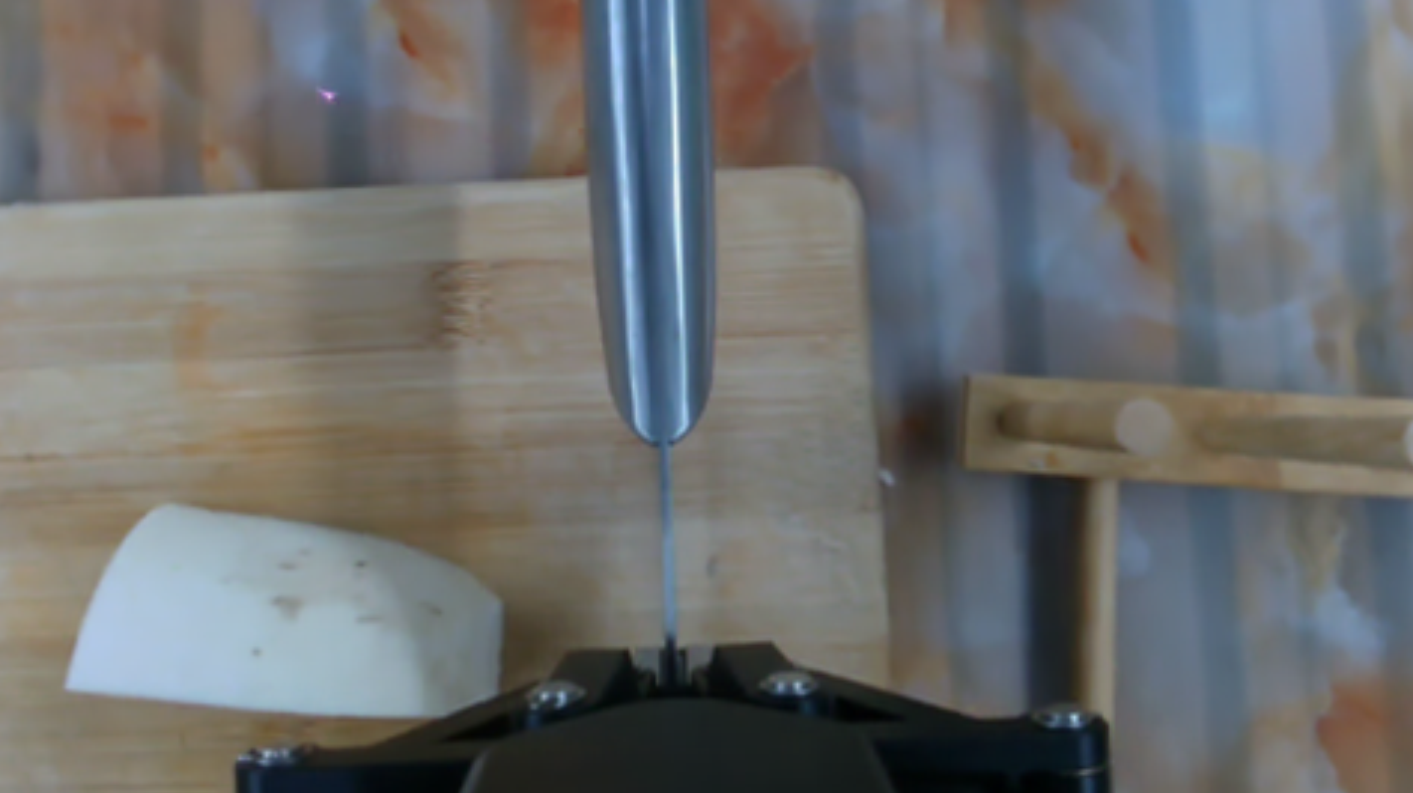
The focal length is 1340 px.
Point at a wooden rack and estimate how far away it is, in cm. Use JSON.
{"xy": [1301, 439], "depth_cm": 29.8}
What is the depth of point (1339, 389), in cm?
31.4
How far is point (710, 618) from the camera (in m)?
0.30
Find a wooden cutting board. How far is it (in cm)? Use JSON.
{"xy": [78, 356], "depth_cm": 30.9}
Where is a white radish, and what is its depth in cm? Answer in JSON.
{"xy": [287, 615], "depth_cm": 27.0}
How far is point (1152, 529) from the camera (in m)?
0.31
